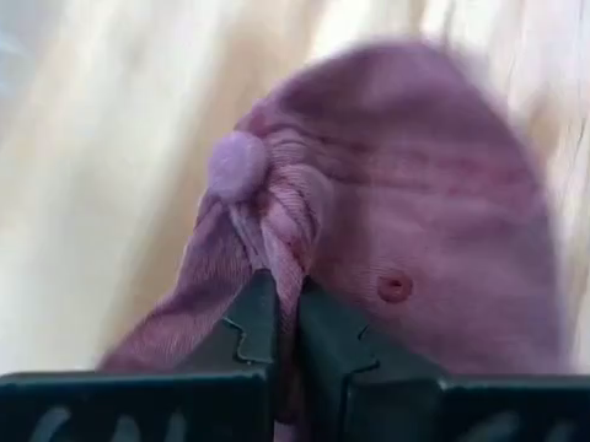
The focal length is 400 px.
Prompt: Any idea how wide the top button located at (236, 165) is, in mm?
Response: About 18 millimeters across.

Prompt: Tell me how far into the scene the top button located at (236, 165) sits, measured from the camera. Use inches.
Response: It's roughly 4.5 inches from the lens.

